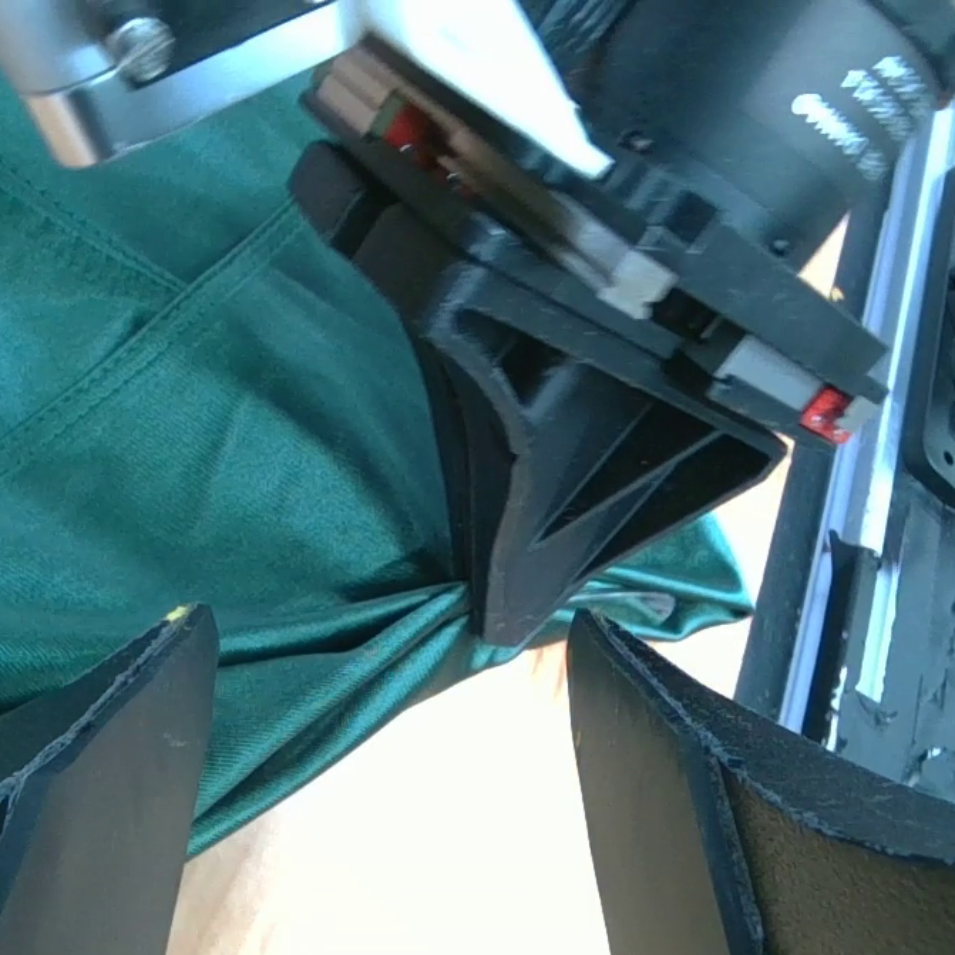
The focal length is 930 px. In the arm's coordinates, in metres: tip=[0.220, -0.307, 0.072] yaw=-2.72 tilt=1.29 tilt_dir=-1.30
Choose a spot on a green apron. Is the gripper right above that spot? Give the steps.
Green apron: pixel (69, 367)
Where the gripper would land: (272, 697)
Gap right in the picture ≈ -0.050 m
Gap up in the picture ≈ 0.067 m
Picture right, in the arm's axes = (cos(yaw), sin(yaw)) = (cos(-2.72), sin(-2.72)) = (-0.912, -0.409)
Picture up, in the arm's axes = (-sin(yaw), cos(yaw)) = (0.409, -0.912)
Move = gap right × picture right + gap up × picture up = -0.050 × (-0.912, -0.409) + 0.067 × (0.409, -0.912) = (0.073, -0.041) m
New position = tip + move = (0.220, -0.307) + (0.073, -0.041) = (0.293, -0.348) m
Distance to move = √(0.073² + (-0.041)²) = 0.084 m
Lined up (within 0.02 m)? 0.084 ≥ 0.02, so no
